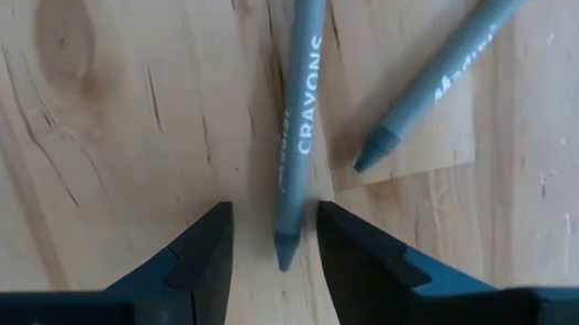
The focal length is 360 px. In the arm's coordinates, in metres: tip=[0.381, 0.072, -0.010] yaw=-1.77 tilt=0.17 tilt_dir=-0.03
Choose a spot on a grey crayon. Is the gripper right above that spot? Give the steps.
Grey crayon: pixel (491, 17)
Where the gripper would land: (280, 216)
Gap right in the picture ≈ 0.055 m
Gap up in the picture ≈ 0.058 m
Picture right, in the arm's axes = (cos(yaw), sin(yaw)) = (cos(-1.77), sin(-1.77)) = (-0.198, -0.980)
Picture up, in the arm's axes = (-sin(yaw), cos(yaw)) = (0.980, -0.198)
Move = gap right × picture right + gap up × picture up = 0.055 × (-0.198, -0.980) + 0.058 × (0.980, -0.198) = (0.046, -0.065) m
New position = tip + move = (0.381, 0.072) + (0.046, -0.065) = (0.427, 0.007) m
Length of the move = √(0.046² + (-0.065)²) = 0.080 m
Lined up (within 0.02 m)? 0.080 ≥ 0.02, so no
